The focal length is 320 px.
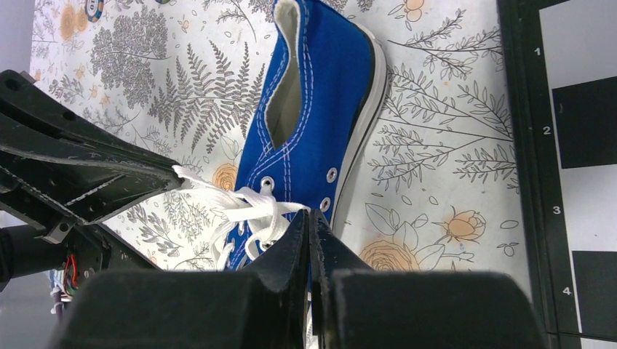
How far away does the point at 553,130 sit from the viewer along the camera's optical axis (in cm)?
13.7

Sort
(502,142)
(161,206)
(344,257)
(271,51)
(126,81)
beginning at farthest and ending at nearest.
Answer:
1. (126,81)
2. (161,206)
3. (271,51)
4. (502,142)
5. (344,257)

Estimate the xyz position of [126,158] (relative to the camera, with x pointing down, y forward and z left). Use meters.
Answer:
(-0.013, 0.205, 0.121)

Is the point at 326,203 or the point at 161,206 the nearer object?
the point at 326,203

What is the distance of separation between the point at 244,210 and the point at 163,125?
195mm

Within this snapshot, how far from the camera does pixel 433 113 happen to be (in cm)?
18.2

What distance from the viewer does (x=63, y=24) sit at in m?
0.425

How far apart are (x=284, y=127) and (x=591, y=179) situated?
0.142 metres

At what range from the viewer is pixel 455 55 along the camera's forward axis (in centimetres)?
17.5

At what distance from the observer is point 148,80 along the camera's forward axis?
0.325 meters

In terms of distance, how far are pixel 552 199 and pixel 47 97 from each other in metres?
0.295

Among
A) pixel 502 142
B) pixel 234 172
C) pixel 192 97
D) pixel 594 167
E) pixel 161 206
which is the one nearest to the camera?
pixel 594 167

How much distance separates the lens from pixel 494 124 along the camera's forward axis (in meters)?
0.166

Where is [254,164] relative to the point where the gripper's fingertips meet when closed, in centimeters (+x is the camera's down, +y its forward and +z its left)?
(-2.6, 3.2, 3.2)

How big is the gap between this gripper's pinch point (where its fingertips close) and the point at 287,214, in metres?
0.024

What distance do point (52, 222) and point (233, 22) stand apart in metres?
0.204

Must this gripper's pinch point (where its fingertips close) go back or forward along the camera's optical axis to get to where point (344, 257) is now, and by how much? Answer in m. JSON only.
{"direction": "back", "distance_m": 0.061}

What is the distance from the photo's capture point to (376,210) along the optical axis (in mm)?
202

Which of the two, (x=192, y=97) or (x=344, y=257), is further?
(x=192, y=97)

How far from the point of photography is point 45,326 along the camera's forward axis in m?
0.486

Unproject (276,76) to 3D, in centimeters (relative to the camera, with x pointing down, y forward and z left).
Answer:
(-5.4, 16.8, 1.8)

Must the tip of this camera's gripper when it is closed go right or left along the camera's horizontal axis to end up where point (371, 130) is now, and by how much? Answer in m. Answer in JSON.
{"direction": "right", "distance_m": 0.039}

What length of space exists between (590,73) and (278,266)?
14.9 cm

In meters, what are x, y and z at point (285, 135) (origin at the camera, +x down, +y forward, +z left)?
(-0.024, 0.175, 0.014)

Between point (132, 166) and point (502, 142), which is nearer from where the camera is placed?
point (502, 142)

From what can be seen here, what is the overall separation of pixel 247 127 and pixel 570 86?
0.204 m

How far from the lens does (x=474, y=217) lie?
172 mm
